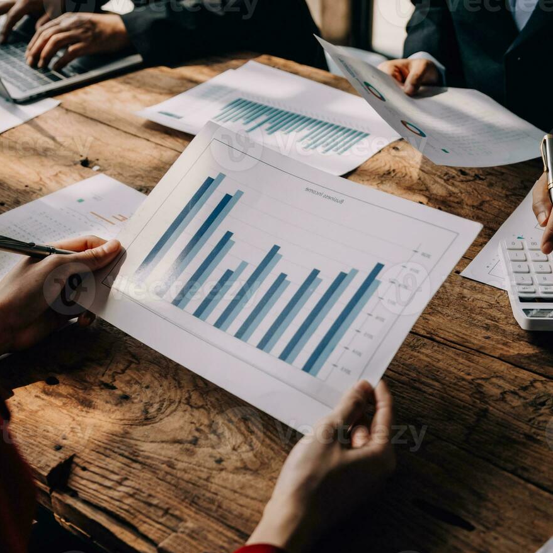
Is the width of the white paper document near (278, 274) above 8 in? Write 1 for yes and 0 for no.
Answer:
1
depth from camera for the white paper document near (278, 274)
Answer in inches. No need to be exact.
Answer:
29 in
Depth of the laptop keyboard near (19, 66) from the viewer? Answer in inches. No need to be exact.
Answer:
48 in
